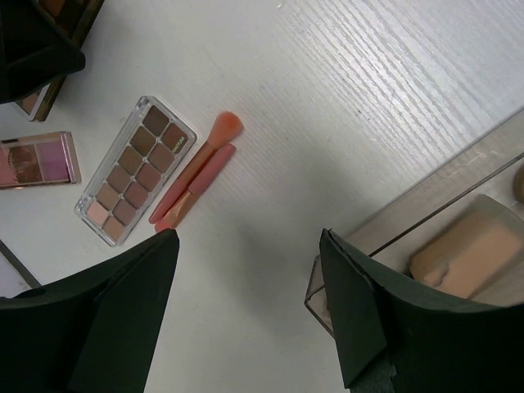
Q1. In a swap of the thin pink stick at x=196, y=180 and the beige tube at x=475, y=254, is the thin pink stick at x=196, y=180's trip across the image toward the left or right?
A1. right

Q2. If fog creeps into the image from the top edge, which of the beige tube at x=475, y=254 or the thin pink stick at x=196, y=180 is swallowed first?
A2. the thin pink stick

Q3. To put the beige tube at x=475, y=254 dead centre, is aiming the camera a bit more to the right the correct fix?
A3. yes

